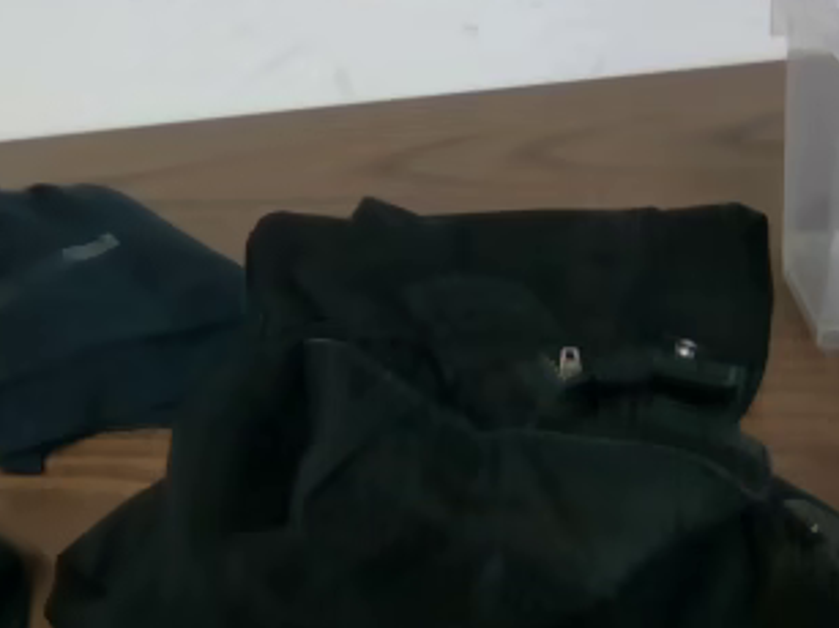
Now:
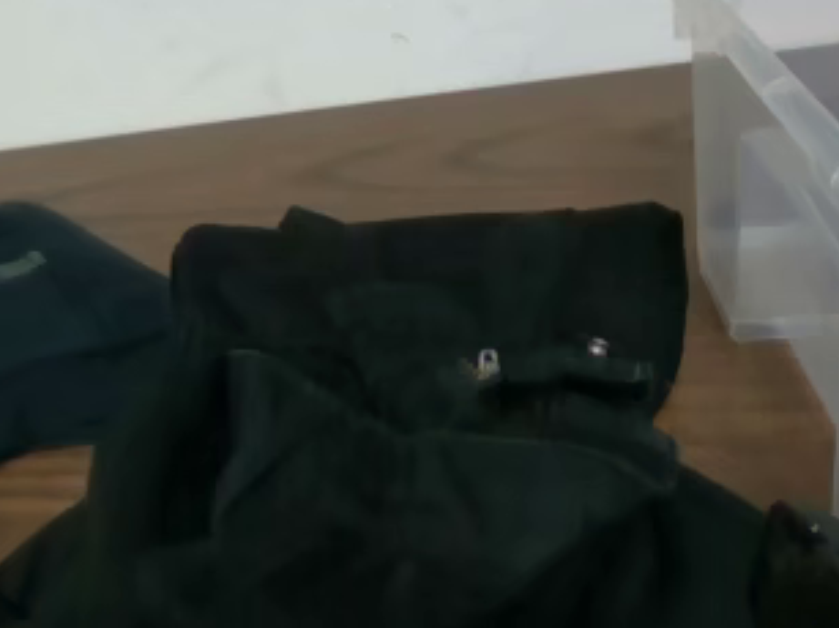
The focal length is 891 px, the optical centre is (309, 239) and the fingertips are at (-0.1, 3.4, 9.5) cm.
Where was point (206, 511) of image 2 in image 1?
[286, 499]
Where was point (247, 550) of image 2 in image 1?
[329, 539]
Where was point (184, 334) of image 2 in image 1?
[260, 321]
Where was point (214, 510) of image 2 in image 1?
[294, 498]
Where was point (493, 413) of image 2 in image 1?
[578, 412]
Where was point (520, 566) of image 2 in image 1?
[610, 567]
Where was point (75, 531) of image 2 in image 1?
[151, 512]
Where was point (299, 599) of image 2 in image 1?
[384, 591]
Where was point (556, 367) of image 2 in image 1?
[644, 367]
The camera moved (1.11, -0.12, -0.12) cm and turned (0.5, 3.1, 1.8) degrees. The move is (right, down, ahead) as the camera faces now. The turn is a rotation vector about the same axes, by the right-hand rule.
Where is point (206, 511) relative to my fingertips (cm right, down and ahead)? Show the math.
Match in image 1: (286, 499)
Lens distortion: small
With the camera's turn undone = (286, 499) rotated by (-0.5, -3.1, -1.8) degrees = (246, 510)
Disparity in x = 246 − 206 = 40 px
Pixels from centre = 246 − 309 = -63 px
Depth = (focal length × move right − pixels from centre × move ahead) / disparity = (891 × 1.11 − (-63) × (-0.12)) / 40 = (989.01 − 7.56) / 40 = 981.45 / 40 = 24.5 cm
Right of the camera = (x − centre x) × depth / focal length = (206 − 309) × 24.5 / 891 = -2.8 cm
Down from the camera = (y − centre y) × depth / focal length = (511 − 239) × 24.5 / 891 = 7.5 cm
Offset = (right, down, depth) − fingertips = (-2.8, 7.5, 24.5) − (-0.1, 3.4, 9.5) = (-2.7, 4.1, 15.0) cm
Would the fingertips close on that exact spot? no
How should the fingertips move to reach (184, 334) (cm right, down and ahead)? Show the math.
Match in image 1: (260, 321)
Lens distortion: small
With the camera's turn undone = (260, 321) rotated by (-0.5, -3.1, -1.8) degrees = (214, 331)
Disparity in x = 214 − 184 = 30 px
Pixels from centre = 214 − 309 = -95 px
Depth = (focal length × move right − pixels from centre × move ahead) / disparity = (891 × 1.11 − (-95) × (-0.12)) / 30 = (989.01 − 11.4) / 30 = 977.61 / 30 = 32.6 cm
Right of the camera = (x − centre x) × depth / focal length = (184 − 309) × 32.6 / 891 = -4.6 cm
Down from the camera = (y − centre y) × depth / focal length = (334 − 239) × 32.6 / 891 = 3.5 cm
Offset = (right, down, depth) − fingertips = (-4.6, 3.5, 32.6) − (-0.1, 3.4, 9.5) = (-4.5, 0.1, 23.1) cm
Would the fingertips close on that exact spot? no
